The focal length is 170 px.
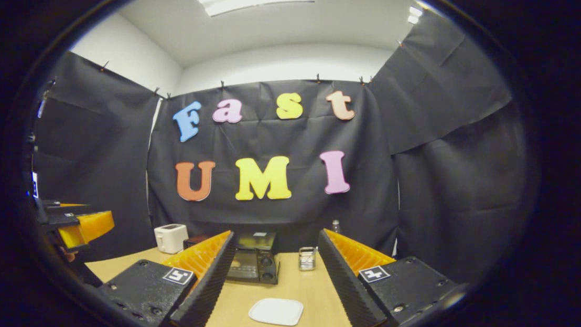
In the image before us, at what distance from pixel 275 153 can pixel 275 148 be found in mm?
35

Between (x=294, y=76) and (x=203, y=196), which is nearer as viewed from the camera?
(x=203, y=196)

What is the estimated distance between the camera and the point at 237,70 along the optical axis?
70.69 inches

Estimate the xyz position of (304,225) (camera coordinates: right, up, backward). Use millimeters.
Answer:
(95, -427, -967)

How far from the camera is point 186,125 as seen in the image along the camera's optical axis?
1.18 m

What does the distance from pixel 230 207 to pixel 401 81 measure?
157.1 centimetres

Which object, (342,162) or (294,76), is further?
(294,76)

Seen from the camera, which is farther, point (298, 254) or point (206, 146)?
point (206, 146)

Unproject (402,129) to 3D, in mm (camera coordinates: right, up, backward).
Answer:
(781, 268, -962)

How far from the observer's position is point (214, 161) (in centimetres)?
110.4

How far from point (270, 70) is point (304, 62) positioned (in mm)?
451

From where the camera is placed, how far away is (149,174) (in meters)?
0.99

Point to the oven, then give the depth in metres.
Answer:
[255,263], 0.470 metres

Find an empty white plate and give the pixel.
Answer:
(277, 310)

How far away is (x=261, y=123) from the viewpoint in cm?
122.2

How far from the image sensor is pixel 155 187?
0.98 m

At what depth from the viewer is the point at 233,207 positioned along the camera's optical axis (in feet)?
3.32

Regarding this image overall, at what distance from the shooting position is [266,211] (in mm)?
1004

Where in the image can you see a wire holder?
[307, 258]

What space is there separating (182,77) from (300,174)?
2.54 metres
